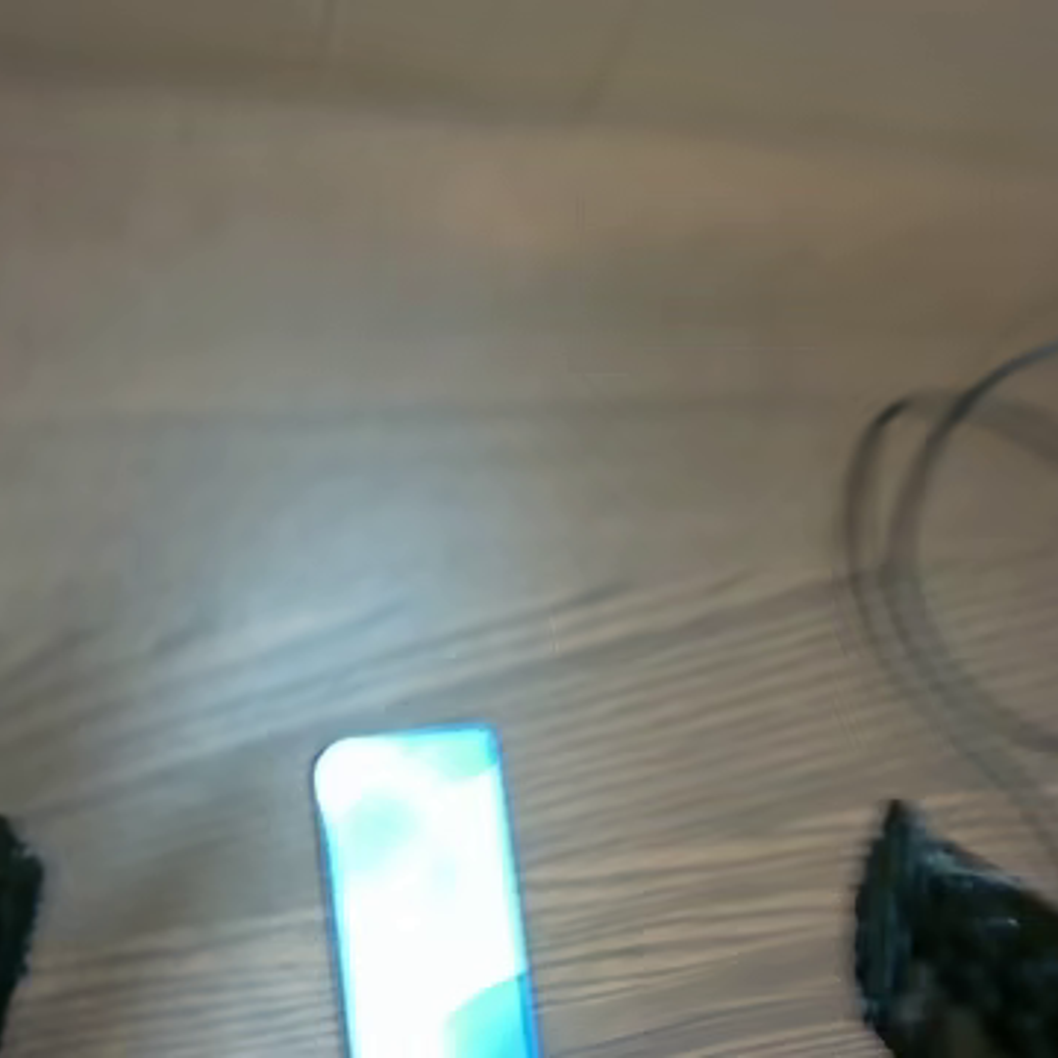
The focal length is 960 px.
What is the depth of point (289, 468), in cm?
41.9
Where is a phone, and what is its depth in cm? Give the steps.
Position in the image: (407, 789)
Edges: (332, 911), (516, 887)
Size in the image = sqrt((516 - 332)^2 + (911 - 887)^2) = 186 px
True size ≈ 7.7 cm
Depth = focal length * true size / size in the image = 960 * 7.7 / 186 = 39.7 cm
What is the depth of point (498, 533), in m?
0.440
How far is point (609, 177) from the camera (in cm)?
50.6
